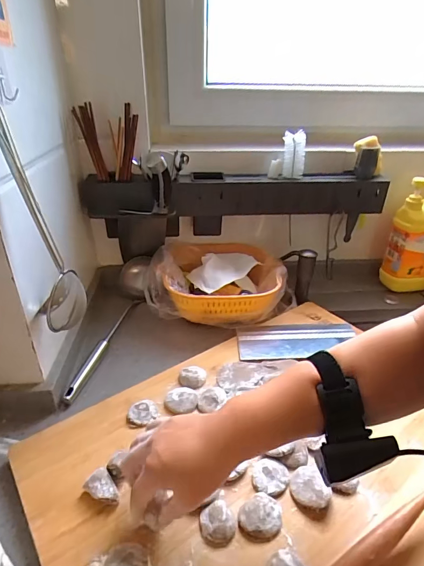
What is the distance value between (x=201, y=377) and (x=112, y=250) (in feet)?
1.306

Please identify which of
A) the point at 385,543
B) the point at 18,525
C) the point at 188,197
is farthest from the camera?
the point at 188,197

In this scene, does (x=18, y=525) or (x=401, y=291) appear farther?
(x=401, y=291)

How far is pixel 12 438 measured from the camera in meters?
0.494

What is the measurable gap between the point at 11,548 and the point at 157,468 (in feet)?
0.630

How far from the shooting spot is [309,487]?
40.4 cm

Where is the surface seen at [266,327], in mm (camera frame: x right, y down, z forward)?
(100, 82, 676)

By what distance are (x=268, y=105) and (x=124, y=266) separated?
1.560 feet

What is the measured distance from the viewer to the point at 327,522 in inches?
15.08

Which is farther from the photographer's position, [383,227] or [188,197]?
[383,227]

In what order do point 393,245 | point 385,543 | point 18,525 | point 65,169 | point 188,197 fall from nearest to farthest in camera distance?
point 385,543 → point 18,525 → point 65,169 → point 188,197 → point 393,245

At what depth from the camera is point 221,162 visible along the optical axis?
781mm

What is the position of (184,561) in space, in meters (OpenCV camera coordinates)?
(-0.027, 0.268, 0.353)

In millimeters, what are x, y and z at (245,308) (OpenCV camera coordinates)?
(62, 46, 673)

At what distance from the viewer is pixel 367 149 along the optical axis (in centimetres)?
73.1

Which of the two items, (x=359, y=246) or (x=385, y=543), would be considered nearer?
(x=385, y=543)

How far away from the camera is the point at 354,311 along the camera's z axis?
79.8cm

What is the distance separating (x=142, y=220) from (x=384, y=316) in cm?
55.7

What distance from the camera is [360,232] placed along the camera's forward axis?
838mm

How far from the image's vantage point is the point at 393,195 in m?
0.790

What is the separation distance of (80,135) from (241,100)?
350 mm

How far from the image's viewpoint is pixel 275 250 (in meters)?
0.850

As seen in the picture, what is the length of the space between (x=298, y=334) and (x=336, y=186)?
0.319 m
